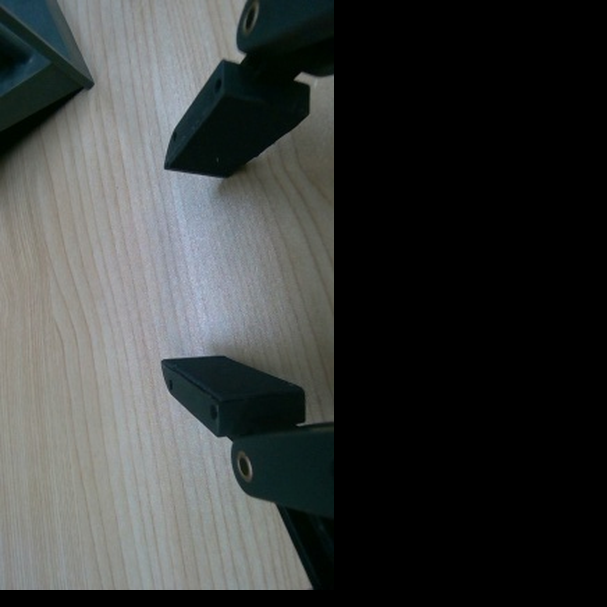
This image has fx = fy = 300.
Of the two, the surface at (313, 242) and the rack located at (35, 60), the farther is the rack located at (35, 60).
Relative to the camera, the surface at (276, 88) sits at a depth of 2.5 in.
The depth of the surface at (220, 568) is 4.3 in.
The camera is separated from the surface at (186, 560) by 4.6 in.
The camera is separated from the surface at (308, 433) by 1.9 in.
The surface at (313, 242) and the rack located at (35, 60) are 5.5 in apart.
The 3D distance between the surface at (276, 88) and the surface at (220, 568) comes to 5.9 in.
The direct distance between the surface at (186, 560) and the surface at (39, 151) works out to 7.8 in.
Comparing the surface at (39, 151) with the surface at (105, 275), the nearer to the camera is the surface at (105, 275).
